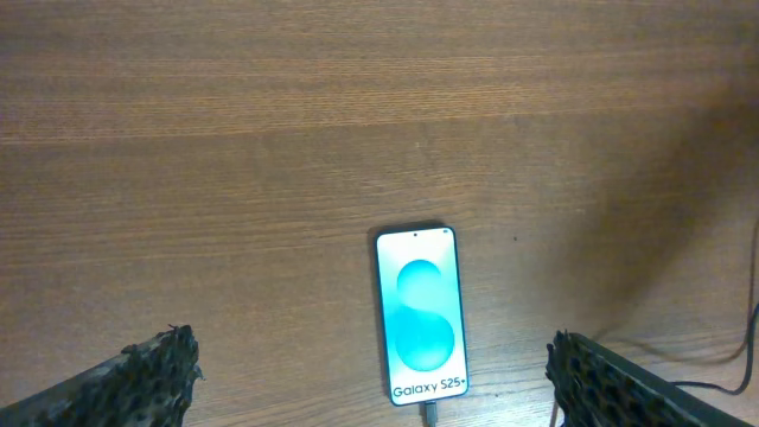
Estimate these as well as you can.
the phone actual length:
15.7 cm
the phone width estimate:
7.3 cm
